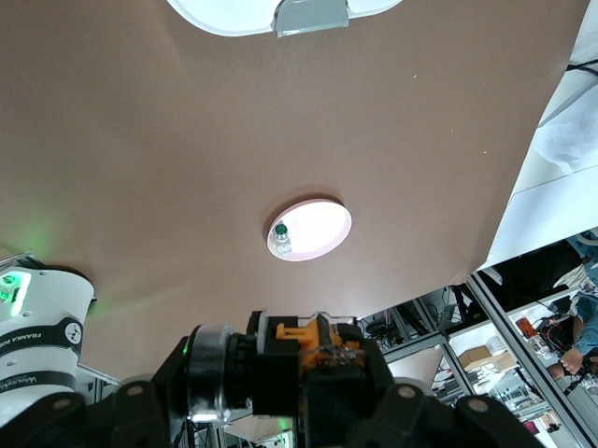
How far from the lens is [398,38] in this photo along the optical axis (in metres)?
0.508

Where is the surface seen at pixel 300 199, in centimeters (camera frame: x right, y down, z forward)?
(-0.3, -5.5, 69.8)

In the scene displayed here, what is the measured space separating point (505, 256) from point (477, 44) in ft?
2.839

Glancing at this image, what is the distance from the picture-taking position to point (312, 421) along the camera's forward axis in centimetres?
12.2

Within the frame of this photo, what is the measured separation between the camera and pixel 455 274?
1185mm

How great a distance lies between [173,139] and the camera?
1.724 ft

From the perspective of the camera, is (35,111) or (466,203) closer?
(35,111)

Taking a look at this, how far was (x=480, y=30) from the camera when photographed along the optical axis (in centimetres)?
53.6

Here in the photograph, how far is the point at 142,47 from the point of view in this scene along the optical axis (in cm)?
42.3

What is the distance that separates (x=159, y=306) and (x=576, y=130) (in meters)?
1.003

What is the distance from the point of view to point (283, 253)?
0.789 m

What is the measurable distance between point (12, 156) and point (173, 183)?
0.680 feet

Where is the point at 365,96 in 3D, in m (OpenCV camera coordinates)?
(0.100, -0.206, 0.565)

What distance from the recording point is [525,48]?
1.913 feet

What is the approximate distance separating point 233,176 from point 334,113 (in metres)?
0.196

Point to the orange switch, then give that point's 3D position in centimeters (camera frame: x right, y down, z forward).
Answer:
(291, 332), at (-0.4, 4.0, 13.7)

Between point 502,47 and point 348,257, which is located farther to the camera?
point 348,257

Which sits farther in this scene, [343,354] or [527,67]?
[527,67]
